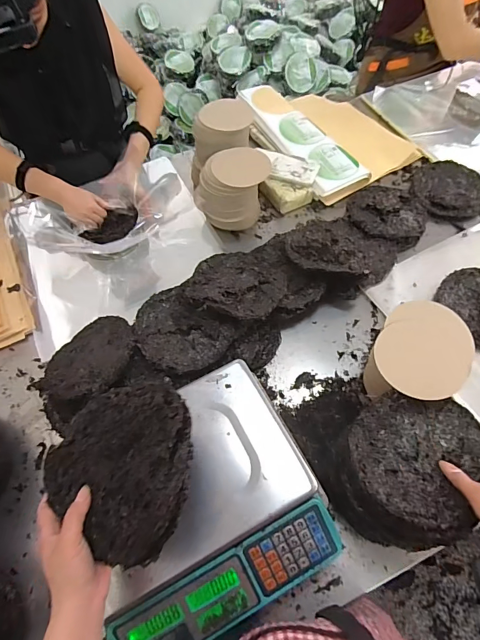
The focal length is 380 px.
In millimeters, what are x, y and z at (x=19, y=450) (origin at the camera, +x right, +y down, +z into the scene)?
(-417, 246, 708)

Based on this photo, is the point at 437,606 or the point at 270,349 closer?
the point at 270,349

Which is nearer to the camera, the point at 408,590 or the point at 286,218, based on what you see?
the point at 286,218

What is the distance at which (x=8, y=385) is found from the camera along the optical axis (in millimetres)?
769

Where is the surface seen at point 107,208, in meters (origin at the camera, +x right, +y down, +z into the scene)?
(-0.332, -0.281, 0.940)

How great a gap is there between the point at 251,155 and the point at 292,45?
1.184m

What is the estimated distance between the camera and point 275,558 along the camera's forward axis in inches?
20.25

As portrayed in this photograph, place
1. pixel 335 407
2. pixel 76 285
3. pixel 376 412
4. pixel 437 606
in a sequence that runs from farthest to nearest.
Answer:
1. pixel 437 606
2. pixel 76 285
3. pixel 335 407
4. pixel 376 412

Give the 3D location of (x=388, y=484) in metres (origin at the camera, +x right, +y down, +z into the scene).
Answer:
(0.208, 0.231, 0.527)

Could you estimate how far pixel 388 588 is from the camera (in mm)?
1120

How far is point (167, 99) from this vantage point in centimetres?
175.3

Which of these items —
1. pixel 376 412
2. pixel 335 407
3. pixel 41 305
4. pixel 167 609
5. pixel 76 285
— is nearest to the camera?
pixel 167 609

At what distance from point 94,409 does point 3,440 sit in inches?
13.97

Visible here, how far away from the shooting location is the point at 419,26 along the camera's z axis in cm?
115.6

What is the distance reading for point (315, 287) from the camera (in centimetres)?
81.0

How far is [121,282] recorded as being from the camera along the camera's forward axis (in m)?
0.975

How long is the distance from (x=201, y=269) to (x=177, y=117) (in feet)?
4.350

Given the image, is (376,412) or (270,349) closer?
(376,412)

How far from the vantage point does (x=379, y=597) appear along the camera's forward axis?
1122mm

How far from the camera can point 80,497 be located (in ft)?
1.362

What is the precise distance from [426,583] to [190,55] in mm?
2376

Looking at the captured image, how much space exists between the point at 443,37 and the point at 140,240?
3.438 ft

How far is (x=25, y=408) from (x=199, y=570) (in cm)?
48.4
